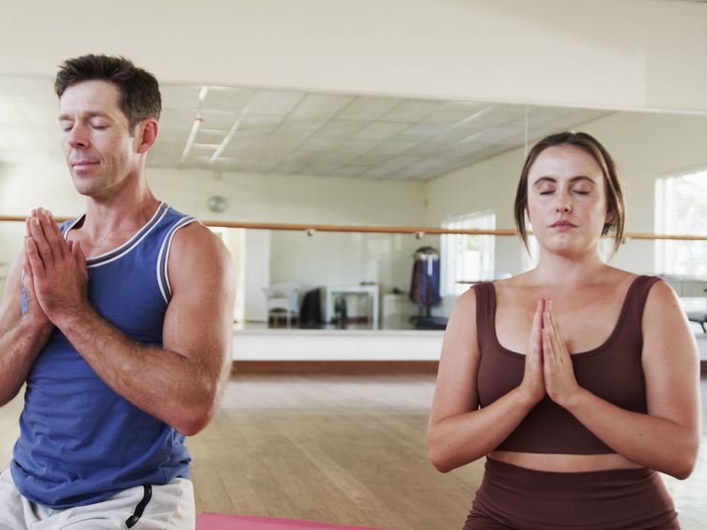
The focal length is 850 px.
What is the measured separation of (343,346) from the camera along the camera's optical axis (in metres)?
6.13

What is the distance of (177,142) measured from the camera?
592cm

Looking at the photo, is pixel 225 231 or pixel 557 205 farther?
pixel 225 231

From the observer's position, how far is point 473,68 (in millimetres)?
5960

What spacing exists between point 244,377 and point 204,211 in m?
1.25

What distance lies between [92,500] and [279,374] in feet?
16.1

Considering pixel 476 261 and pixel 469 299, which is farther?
pixel 476 261

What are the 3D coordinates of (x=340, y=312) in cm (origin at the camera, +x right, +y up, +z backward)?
(-10, -35, -616)

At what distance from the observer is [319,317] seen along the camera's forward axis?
6.09 meters

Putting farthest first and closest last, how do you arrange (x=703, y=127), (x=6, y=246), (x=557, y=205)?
(x=703, y=127) → (x=6, y=246) → (x=557, y=205)

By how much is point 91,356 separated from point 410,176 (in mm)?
5570

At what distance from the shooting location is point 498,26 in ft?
19.6

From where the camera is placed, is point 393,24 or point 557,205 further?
point 393,24

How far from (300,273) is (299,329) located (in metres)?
0.42

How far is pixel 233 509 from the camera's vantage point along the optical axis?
242 cm

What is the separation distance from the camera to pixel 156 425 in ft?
3.64

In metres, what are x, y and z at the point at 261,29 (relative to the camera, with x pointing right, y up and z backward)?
(-0.61, 1.57, -5.64)

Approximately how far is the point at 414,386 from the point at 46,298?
4500 millimetres

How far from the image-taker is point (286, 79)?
5702mm

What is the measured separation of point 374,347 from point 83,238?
199 inches

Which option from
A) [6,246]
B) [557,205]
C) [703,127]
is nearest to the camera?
[557,205]

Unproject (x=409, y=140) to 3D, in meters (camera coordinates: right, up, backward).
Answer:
(0.43, 0.94, -6.42)

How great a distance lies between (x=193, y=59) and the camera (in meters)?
5.57
